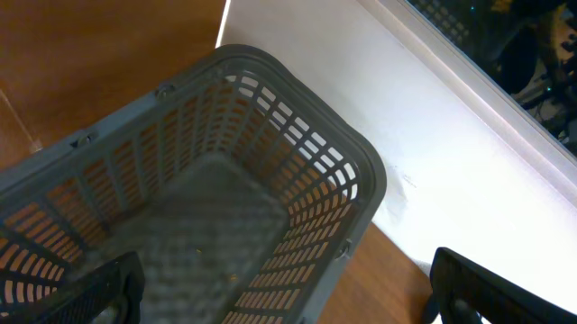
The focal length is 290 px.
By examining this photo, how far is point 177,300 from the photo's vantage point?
467mm

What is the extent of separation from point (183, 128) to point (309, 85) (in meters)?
0.29

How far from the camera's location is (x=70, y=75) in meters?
0.43

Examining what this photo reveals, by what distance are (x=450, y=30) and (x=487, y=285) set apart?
2.56 metres

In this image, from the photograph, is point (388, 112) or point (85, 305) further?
point (388, 112)

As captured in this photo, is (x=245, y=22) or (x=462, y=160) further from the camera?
(x=245, y=22)

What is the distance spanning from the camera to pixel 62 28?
37.7 centimetres

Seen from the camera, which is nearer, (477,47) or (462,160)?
(462,160)

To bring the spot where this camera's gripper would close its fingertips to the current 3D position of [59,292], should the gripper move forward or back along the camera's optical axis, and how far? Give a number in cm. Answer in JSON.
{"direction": "back", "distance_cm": 2.9}

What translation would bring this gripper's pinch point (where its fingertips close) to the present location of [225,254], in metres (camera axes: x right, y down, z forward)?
(-0.115, 0.132, 0.433)

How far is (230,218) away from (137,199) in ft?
0.55

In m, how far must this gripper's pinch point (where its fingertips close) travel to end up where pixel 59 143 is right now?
0.28

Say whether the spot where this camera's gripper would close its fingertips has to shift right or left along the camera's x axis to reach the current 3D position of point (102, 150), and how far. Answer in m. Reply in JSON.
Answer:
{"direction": "left", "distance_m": 0.195}

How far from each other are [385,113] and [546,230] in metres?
0.34

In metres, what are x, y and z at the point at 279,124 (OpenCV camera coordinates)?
(-0.016, -0.062, 0.477)

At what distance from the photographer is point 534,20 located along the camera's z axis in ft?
6.12

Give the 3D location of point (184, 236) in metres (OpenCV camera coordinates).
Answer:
(-0.185, 0.129, 0.513)

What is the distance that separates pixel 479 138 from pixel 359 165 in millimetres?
211

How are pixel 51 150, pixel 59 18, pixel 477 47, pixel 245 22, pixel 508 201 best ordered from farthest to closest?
pixel 477 47, pixel 245 22, pixel 508 201, pixel 59 18, pixel 51 150

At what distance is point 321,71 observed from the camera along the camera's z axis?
570 mm

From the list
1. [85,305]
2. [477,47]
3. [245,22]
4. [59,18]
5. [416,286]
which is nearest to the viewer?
[85,305]

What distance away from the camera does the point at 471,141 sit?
0.48 meters

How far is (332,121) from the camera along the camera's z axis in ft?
1.42

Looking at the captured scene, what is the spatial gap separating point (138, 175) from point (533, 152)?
572mm

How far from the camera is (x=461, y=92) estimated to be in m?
0.44

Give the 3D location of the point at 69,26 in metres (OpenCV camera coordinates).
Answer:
(-0.291, -0.180, 0.383)

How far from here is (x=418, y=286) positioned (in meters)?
0.70
